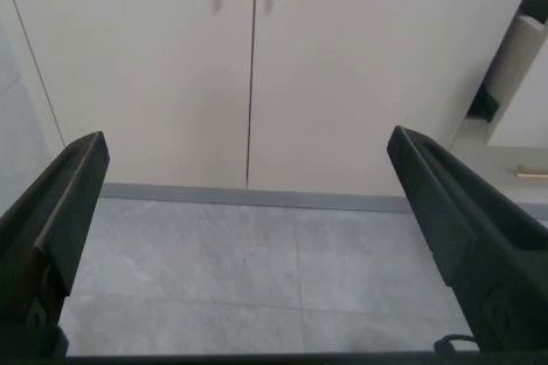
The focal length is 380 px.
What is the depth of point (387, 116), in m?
0.73
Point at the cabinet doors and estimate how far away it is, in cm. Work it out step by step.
Location: (247, 49)
Edge pixels: (37, 66), (250, 66)
Size in the image = 250 − 37 = 213 px
True size ≈ 39.5 cm
Depth = focal length × true size ÷ size in the image = 380 × 39.5 ÷ 213 = 70.5 cm
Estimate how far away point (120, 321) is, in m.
0.78
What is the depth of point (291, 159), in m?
0.83
